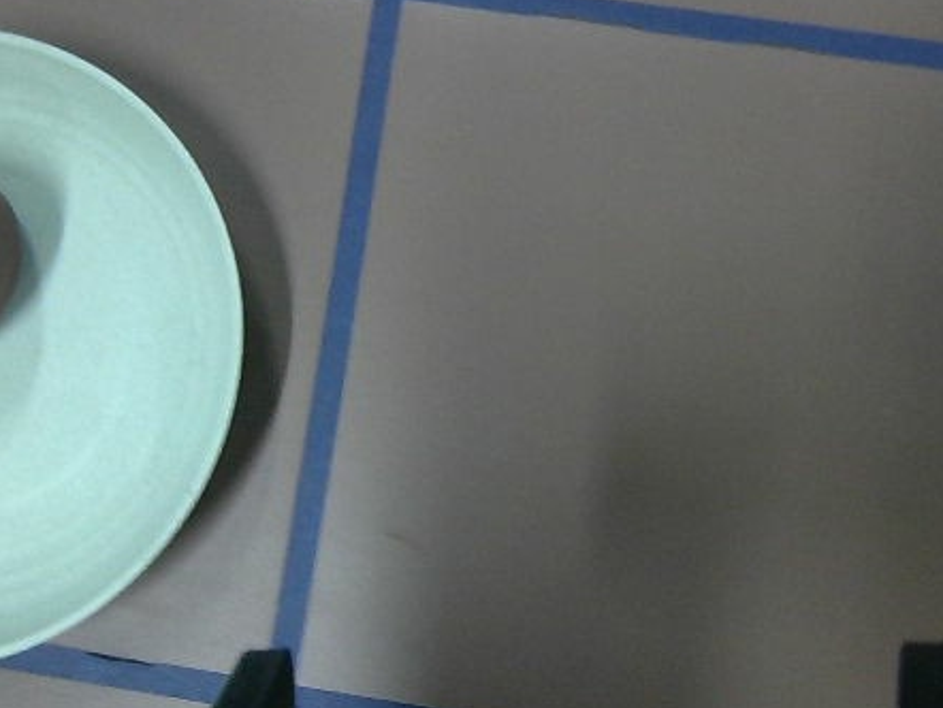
lateral correction for the pale green plate located at x=11, y=476	Left.
forward TCP travel left to the pale green plate located at x=11, y=476	6.4 inches.
